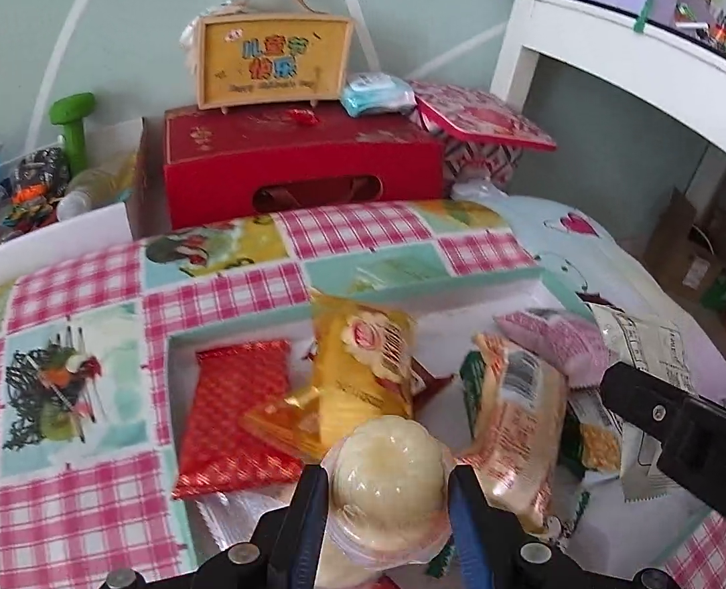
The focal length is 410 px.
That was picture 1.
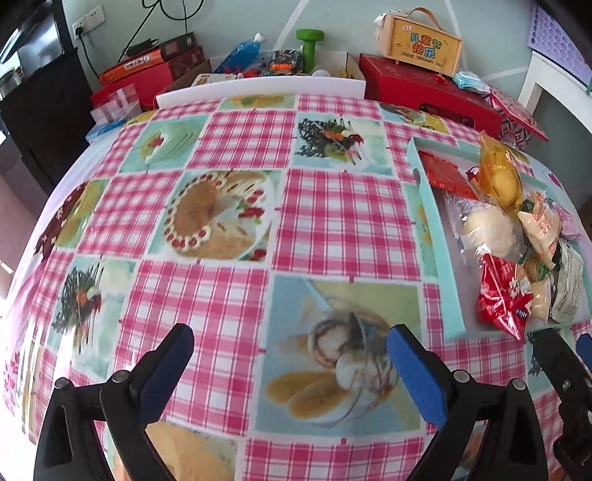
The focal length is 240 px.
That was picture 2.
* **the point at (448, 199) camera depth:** 0.18 metres.
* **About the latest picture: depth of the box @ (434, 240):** 0.19 metres.
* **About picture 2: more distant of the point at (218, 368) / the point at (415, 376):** The point at (218, 368).
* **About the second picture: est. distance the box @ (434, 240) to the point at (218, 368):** 0.21 metres.
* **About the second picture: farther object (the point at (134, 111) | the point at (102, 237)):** The point at (134, 111).
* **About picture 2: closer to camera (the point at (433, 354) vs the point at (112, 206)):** The point at (433, 354).
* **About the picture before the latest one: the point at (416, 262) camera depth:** 0.34 metres.
